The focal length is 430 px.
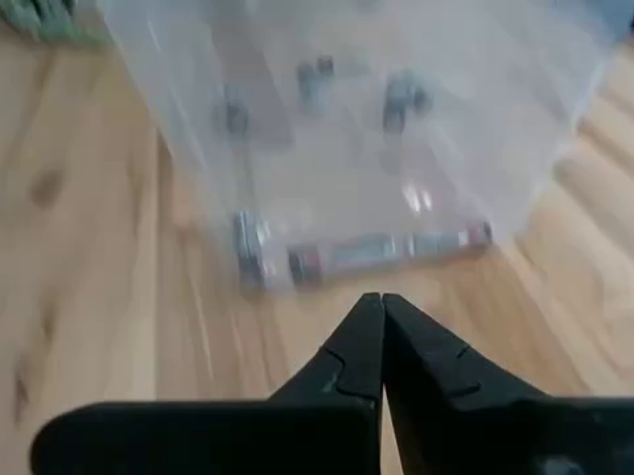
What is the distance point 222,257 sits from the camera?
0.745 ft

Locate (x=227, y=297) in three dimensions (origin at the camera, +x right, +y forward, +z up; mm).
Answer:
(-42, 209, -29)

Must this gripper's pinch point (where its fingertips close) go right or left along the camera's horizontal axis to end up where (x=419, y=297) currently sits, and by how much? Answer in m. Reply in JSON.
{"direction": "right", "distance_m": 0.031}

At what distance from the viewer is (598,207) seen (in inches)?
9.08

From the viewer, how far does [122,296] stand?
0.702 feet

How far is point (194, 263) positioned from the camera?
22.5cm

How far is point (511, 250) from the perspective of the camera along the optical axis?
0.704 ft

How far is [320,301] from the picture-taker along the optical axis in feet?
0.665

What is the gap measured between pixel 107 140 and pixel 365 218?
200 millimetres

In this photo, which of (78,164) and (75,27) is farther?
(75,27)

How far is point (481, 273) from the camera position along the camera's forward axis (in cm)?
20.5

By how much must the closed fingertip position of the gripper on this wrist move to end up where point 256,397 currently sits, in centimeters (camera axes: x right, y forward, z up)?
(-4.1, 6.5, -4.5)

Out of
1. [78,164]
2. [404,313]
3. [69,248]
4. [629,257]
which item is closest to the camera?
[404,313]

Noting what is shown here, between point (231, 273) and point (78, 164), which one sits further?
point (78, 164)

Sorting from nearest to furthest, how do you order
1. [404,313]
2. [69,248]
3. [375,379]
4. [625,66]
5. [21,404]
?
[375,379]
[404,313]
[21,404]
[69,248]
[625,66]

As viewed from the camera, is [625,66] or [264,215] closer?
[264,215]

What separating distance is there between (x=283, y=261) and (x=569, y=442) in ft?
0.624

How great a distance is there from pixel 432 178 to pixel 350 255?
7.9 centimetres

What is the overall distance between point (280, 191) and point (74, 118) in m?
0.197

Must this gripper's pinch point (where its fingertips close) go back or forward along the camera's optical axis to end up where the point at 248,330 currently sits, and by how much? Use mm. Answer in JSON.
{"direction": "forward", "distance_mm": 87}

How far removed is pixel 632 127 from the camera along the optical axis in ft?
0.922

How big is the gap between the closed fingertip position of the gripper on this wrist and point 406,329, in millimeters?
26

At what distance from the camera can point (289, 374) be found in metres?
0.179

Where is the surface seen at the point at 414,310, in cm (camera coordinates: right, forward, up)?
(2.1, 9.3, -1.6)

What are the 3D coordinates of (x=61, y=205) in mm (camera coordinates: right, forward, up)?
(-153, 267, 19)

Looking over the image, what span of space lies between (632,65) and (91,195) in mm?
424
